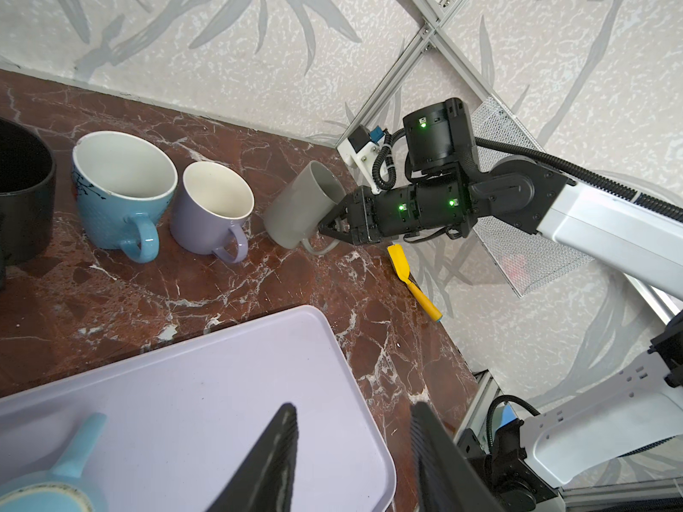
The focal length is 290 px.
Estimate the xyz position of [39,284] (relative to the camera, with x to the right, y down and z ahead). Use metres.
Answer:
(-0.286, 0.025, 0.286)

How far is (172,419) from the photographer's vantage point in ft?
0.951

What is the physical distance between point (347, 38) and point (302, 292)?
53.1 cm

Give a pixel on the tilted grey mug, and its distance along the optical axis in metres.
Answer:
(296, 208), 0.415 metres

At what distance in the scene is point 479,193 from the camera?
28.5 cm

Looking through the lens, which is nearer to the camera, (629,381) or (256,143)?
(629,381)

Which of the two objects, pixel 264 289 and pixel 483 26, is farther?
pixel 483 26

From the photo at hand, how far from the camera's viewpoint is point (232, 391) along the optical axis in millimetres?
336

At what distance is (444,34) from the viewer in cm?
67.2

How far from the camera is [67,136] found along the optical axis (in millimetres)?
378

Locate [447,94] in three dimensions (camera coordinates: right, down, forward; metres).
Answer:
(0.266, -0.375, 0.703)

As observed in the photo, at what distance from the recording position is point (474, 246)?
27.82 inches

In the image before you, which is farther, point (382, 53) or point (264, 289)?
point (382, 53)

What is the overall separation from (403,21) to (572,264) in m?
0.620

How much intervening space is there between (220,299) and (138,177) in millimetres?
161

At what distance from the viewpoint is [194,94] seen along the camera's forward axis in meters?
0.560

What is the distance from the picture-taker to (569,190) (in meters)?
0.255

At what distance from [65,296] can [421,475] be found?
1.183ft
